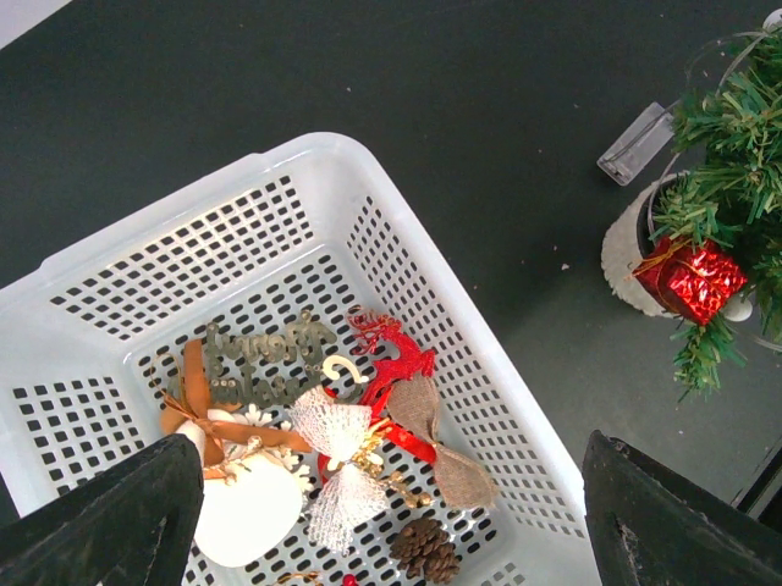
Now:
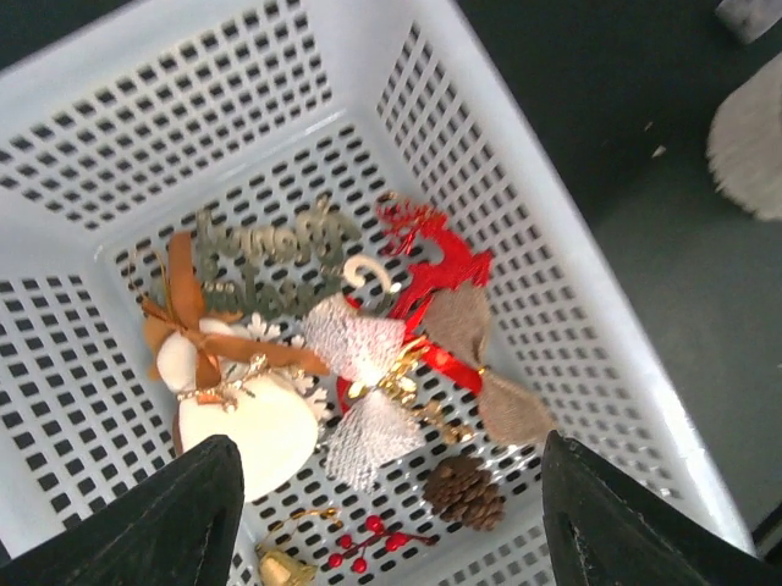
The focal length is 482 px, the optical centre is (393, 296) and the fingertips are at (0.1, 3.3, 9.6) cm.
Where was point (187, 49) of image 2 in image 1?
[211, 216]
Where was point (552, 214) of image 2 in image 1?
[468, 323]
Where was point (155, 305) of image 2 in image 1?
[173, 399]
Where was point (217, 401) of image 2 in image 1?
[221, 476]
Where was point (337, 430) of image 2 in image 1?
[318, 499]
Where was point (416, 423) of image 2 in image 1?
[382, 490]
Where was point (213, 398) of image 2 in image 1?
[217, 474]
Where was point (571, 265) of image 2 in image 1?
[484, 360]
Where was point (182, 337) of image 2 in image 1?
[193, 424]
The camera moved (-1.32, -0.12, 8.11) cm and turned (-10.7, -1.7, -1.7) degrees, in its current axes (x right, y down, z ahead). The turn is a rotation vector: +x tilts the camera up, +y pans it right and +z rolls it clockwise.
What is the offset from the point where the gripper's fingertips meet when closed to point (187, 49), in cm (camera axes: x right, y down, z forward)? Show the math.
In image 1: (211, 216)
Lens distortion: small
Corrected for the turn = (211, 216) rotated by (10.7, 1.7, 1.7) degrees = (222, 115)
Parallax in y = 115 − 49 = 66 px
Pixels from centre = 115 − 296 = -181 px
Depth = (focal length × move down − pixels from centre × move ahead) / parallax = (482 × (-0.12) − (-181) × 8.11) / 66 = (-57.84 − (-1467.91)) / 66 = 1410.07 / 66 = 21.4 cm
Right of the camera ≈ -9.3 cm
Down from the camera ≈ -11.1 cm
Offset = (right, down, depth) − fingertips = (-9.3, -11.1, 21.4) − (0.1, 3.3, 9.6) = (-9.4, -14.4, 11.8) cm
Between the fingers? no
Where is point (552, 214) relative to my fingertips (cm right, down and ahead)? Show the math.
In image 1: (468, 323)
Lens distortion: small
Corrected for the turn = (468, 323) rotated by (10.7, 1.7, 1.7) degrees = (484, 235)
Parallax in x = 484 − 552 = -68 px
Pixels from centre = 484 − 393 = 91 px
Depth = (focal length × move right − pixels from centre × move ahead) / parallax = (482 × (-1.32) − 91 × 8.11) / (-68) = (-636.24 − 738.01) / (-68) = -1374.25 / (-68) = 20.2 cm
Right of the camera = (x − centre x) × depth / focal length = (552 − 393) × 20.2 / 482 = 6.7 cm
Down from the camera = (y − centre y) × depth / focal length = (214 − 296) × 20.2 / 482 = -3.4 cm
Offset = (right, down, depth) − fingertips = (6.7, -3.4, 20.2) − (0.1, 3.3, 9.6) = (6.6, -6.7, 10.6) cm
Between the fingers? no
